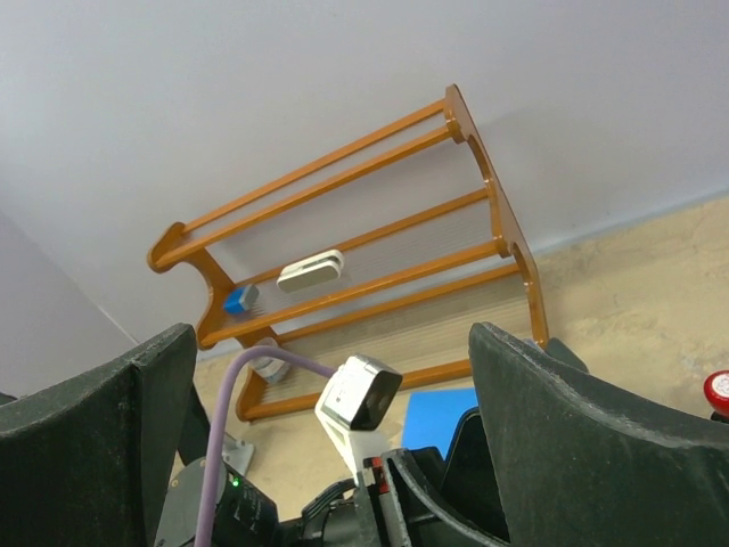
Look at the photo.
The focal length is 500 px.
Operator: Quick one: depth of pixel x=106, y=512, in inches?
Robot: 3.5 inches
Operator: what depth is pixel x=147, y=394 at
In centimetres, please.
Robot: 10.7 centimetres
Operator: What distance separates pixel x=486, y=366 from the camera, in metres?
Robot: 0.134 metres
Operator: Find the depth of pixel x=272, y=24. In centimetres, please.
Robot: 63.7 centimetres
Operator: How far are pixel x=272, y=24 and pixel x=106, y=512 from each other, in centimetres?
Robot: 66.4 centimetres
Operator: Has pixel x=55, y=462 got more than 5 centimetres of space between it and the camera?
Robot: Yes
